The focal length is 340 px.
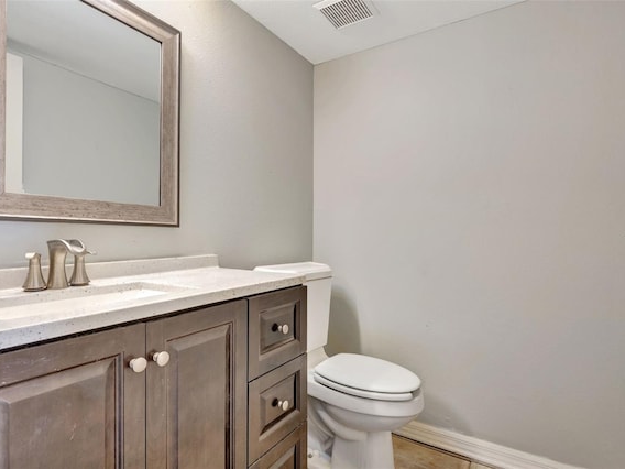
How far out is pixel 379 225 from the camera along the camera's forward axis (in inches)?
79.4

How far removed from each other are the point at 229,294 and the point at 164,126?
81 cm

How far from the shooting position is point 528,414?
162 centimetres

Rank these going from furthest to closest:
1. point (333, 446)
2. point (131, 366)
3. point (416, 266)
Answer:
point (416, 266) → point (333, 446) → point (131, 366)

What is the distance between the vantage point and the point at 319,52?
2101mm

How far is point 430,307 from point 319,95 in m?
1.49

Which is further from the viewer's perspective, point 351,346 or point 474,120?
point 351,346

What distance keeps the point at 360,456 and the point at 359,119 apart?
1772 millimetres

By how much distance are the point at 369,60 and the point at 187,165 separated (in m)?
1.31

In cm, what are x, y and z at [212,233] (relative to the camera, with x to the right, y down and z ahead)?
(-45, 0, 156)

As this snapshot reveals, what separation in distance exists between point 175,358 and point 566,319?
1.66 meters

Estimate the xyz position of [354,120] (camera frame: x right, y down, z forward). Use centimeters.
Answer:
(26, -70, 211)

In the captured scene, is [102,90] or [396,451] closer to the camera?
[102,90]

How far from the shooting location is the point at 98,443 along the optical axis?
64 centimetres

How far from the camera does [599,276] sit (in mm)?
1494

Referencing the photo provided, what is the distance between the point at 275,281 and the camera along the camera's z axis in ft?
3.53

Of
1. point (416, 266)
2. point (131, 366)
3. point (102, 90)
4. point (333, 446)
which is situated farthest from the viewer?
point (416, 266)

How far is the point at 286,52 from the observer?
2021 millimetres

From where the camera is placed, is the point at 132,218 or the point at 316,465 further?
the point at 316,465

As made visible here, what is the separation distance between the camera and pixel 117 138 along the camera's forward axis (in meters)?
1.22

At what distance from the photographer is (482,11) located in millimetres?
1722

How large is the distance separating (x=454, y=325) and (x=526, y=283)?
0.40m

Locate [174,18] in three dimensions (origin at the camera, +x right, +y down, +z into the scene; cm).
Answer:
(-56, -88, 139)
